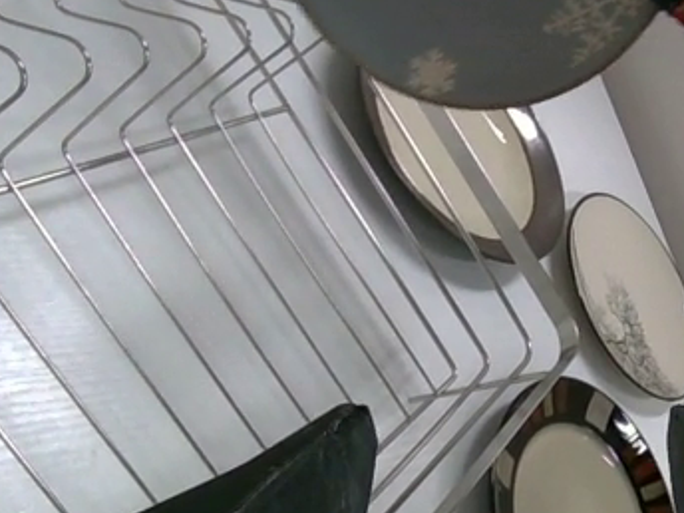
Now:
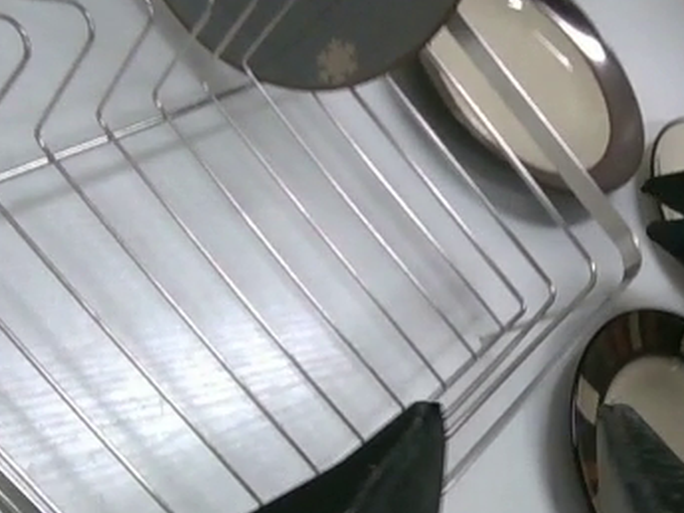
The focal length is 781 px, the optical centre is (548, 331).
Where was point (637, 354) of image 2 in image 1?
[548, 421]
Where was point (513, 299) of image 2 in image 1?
[446, 363]
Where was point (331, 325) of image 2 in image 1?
[273, 372]
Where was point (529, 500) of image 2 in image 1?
out of view
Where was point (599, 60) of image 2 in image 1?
[531, 138]
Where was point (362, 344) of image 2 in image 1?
[303, 398]
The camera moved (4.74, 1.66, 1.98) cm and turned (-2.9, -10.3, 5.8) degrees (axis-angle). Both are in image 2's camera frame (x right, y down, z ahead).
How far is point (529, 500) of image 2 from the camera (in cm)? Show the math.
Same point in image 1: out of view, so can't triangulate
Depth ≈ 45.1 cm
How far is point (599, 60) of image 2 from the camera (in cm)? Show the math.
Same point in image 1: (531, 138)
Lens distortion: small
Corrected for the turn = (531, 138) rotated by (2.9, 10.3, -5.8) degrees = (651, 89)
Parallax in x = 651 − 599 = 52 px
Pixels from centre = 651 − 548 = 103 px
Depth = (focal length × move right − pixels from centre × move ahead) ÷ parallax = (781 × 4.74 − 103 × 1.98) ÷ 52 = (3701.94 − 203.94) ÷ 52 = 3498 ÷ 52 = 67.3 cm
